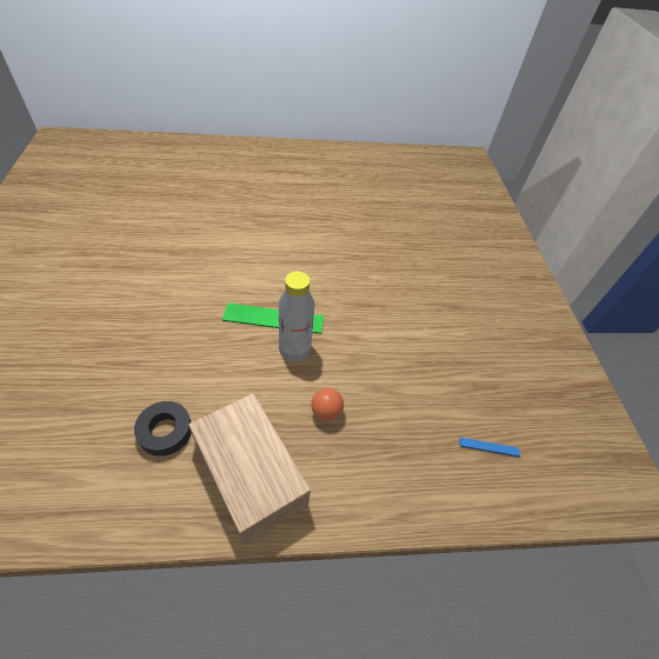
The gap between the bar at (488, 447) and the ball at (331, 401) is 6.2 inches.
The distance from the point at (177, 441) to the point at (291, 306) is 8.4 inches.
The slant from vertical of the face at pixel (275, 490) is 90 deg.
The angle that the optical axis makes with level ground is 51 deg.
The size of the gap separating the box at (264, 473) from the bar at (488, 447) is 8.3 inches.
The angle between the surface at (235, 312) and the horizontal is 0 deg.
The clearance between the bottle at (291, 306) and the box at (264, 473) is 3.7 inches.
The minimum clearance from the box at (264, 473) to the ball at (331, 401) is 2.4 inches.
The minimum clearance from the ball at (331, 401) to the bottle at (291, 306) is 2.7 inches.
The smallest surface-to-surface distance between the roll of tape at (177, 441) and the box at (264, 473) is 0.4 inches.
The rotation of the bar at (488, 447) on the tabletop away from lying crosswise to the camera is 9 deg.
